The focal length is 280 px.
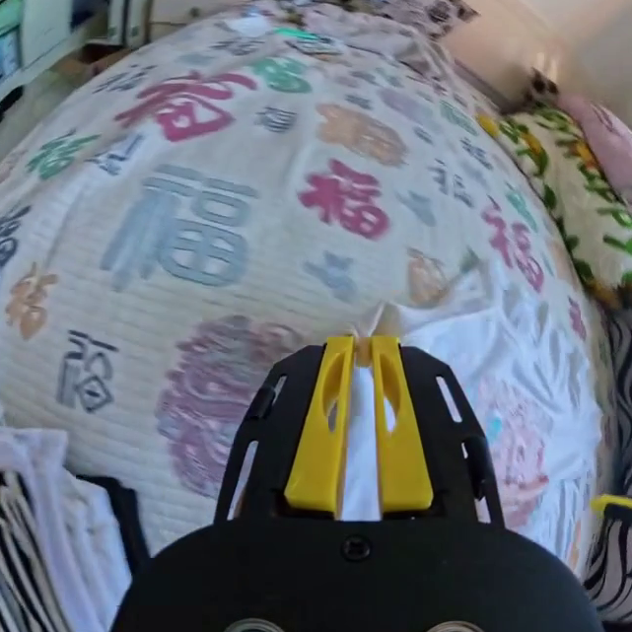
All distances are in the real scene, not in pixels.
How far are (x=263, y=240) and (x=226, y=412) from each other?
7.06 inches

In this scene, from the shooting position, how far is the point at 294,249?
0.305 m

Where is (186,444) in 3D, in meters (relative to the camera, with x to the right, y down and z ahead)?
(-0.112, 0.104, 0.208)

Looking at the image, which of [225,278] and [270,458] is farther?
[225,278]

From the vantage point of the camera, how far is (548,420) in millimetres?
352

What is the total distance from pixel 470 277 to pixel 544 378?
24.3 centimetres

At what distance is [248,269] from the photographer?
28.1 cm

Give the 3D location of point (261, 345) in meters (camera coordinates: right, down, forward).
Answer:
(-0.051, 0.027, 0.257)

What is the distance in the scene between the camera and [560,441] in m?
0.347

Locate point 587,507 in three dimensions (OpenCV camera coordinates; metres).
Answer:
(0.609, 0.447, 0.334)

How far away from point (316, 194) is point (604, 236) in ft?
3.070

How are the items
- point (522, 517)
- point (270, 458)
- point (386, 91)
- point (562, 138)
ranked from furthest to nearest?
point (562, 138), point (386, 91), point (522, 517), point (270, 458)

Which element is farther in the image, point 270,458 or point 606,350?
point 606,350

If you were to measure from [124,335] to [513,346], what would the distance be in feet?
1.671

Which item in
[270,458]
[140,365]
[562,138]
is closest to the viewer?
[270,458]

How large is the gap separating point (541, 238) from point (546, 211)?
24.7 centimetres

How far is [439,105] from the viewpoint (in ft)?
2.141

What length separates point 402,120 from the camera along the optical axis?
0.519m

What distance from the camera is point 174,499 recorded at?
0.189 m

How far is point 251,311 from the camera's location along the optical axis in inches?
10.47

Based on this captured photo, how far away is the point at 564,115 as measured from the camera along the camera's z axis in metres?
0.732

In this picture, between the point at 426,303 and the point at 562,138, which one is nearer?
the point at 426,303

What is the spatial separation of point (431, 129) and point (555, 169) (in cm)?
60.6
